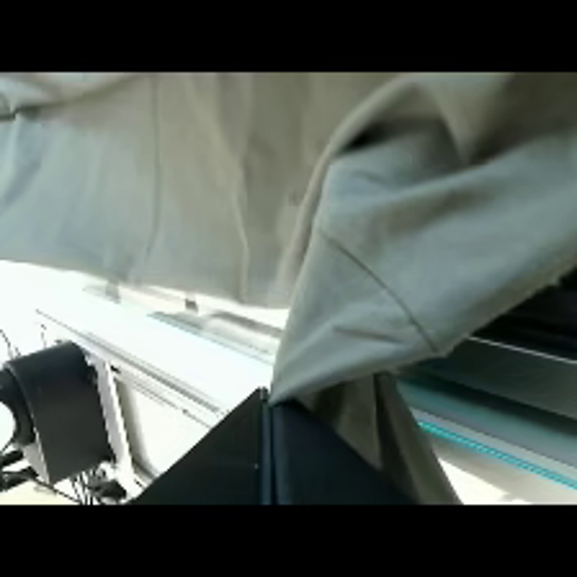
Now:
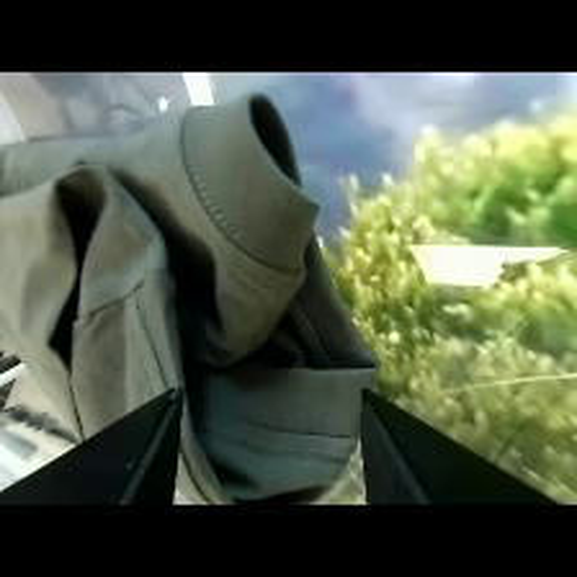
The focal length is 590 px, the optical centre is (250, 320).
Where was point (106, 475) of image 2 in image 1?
on the gripper
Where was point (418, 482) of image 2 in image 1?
on the gripper
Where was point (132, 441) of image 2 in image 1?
on the gripper
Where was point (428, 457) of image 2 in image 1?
on the gripper
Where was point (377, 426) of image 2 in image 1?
on the gripper
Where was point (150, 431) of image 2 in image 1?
on the gripper
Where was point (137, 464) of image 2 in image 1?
on the gripper
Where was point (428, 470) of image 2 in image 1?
on the gripper
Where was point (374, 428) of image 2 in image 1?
on the gripper
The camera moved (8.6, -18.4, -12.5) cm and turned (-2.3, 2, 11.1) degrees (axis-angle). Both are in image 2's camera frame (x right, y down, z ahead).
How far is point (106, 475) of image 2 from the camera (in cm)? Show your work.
In image 1: it moves with the camera, so can't triangulate
Depth by eye ≈ 13.3 cm
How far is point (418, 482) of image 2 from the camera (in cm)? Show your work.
In image 1: it moves with the camera, so can't triangulate
Depth by eye ≈ 14.3 cm
